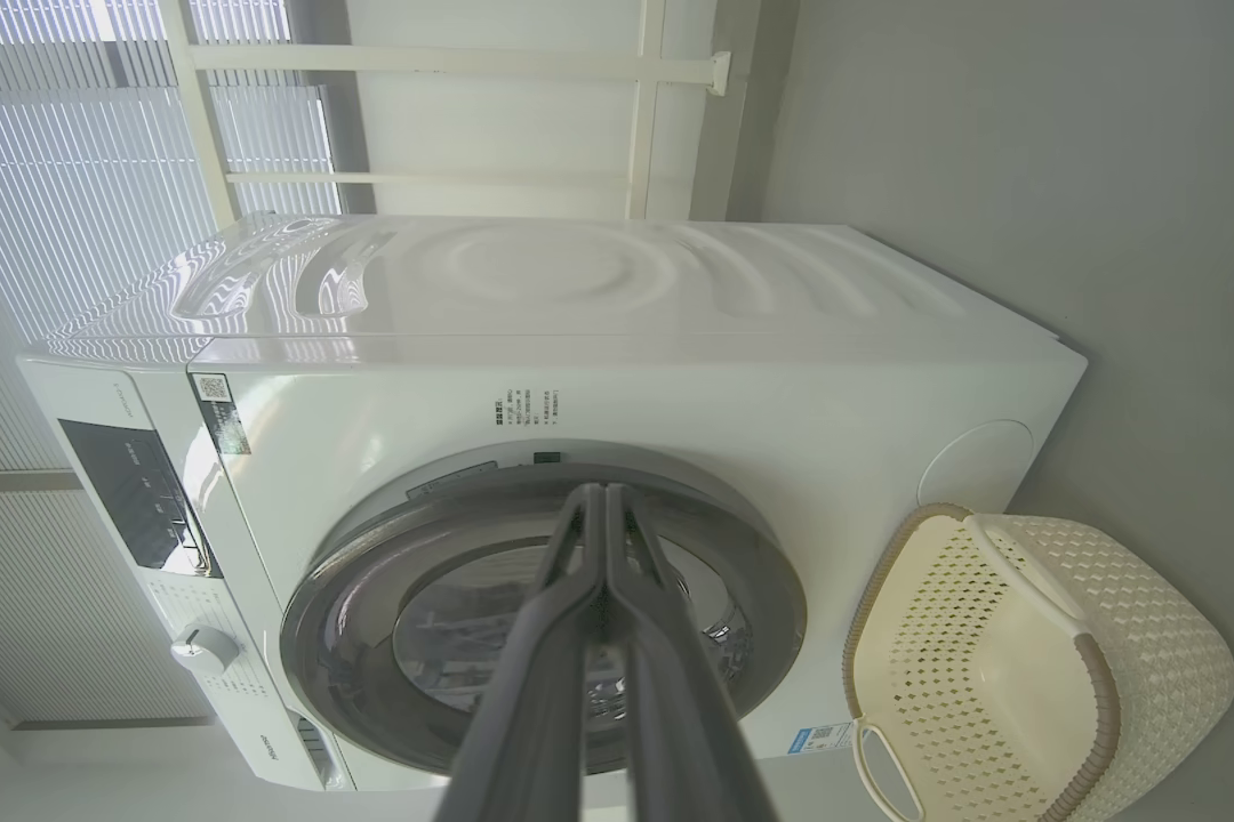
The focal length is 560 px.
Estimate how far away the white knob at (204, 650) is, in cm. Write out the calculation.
True size ≈ 5.8 cm
Endpoints: (183, 633), (226, 668)
Apparent size = sqrt((226 - 183)^2 + (668 - 633)^2) = 55 px
Depth = focal length * true size / apparent size = 560 * 5.8 / 55 = 59.1 cm
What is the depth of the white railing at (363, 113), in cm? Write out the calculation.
True size ≈ 97.2 cm
Endpoints: (185, 113), (654, 113)
Apparent size = 654 - 185 = 469 px
Depth = focal length * true size / apparent size = 560 * 97.2 / 469 = 116.1 cm
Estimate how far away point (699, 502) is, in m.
0.434
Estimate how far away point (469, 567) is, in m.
0.511
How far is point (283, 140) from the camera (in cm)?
122.6
